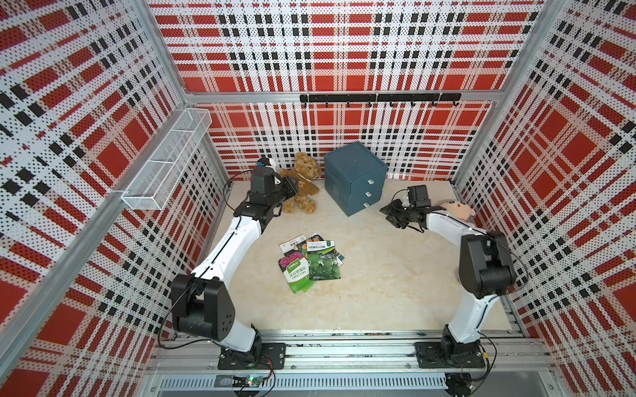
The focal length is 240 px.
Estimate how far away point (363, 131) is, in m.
1.07
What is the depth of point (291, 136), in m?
1.09
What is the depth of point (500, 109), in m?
0.93
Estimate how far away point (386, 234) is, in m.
1.04
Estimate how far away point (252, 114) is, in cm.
99.4
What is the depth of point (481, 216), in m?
1.09
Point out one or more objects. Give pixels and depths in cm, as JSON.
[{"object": "black hook rail", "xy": [455, 98], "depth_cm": 90.9}]
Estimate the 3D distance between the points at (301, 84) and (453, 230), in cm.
72.2
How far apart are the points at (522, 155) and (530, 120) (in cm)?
11.8
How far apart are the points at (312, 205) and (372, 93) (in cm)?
51.8
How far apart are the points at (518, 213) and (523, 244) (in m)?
0.11
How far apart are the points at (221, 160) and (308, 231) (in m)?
0.56
